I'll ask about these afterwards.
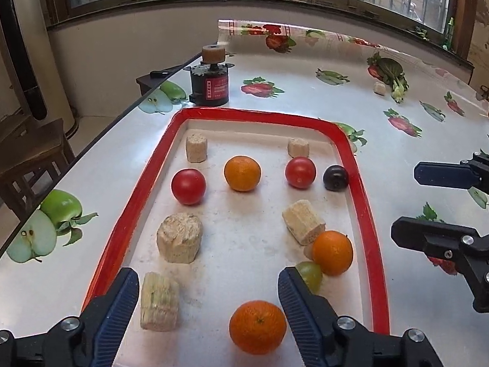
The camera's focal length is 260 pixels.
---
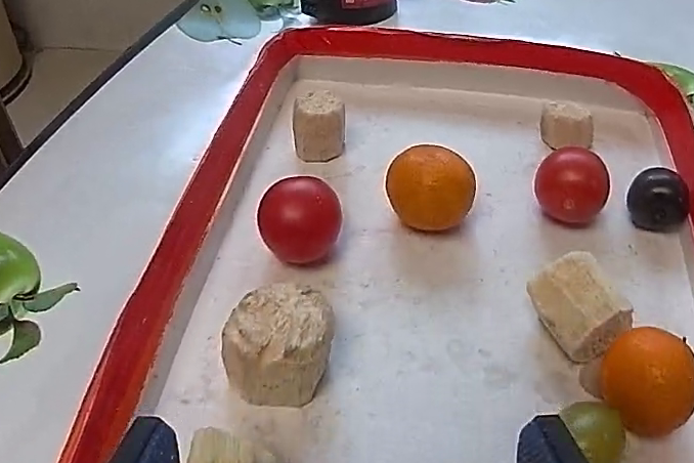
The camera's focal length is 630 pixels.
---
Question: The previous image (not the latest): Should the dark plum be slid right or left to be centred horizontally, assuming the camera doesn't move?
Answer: Left.

